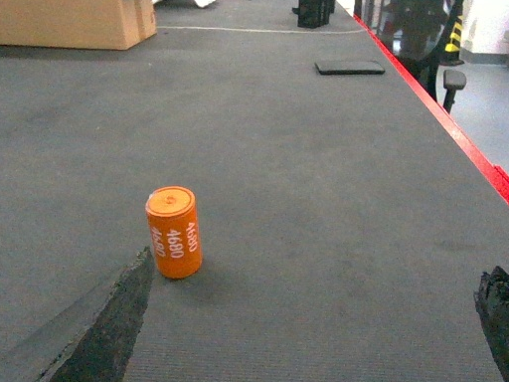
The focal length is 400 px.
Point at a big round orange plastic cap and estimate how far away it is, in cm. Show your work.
Pixel: (172, 200)
Endpoints: (148, 201), (193, 201)
Size in the image = 193 - 148 = 45 px
True size: about 4.0 cm
Depth = focal length * true size / size in the image = 400 * 4.0 / 45 = 35.6 cm
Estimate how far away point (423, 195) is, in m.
0.532
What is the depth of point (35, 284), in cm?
38.0
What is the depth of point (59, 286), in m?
0.378
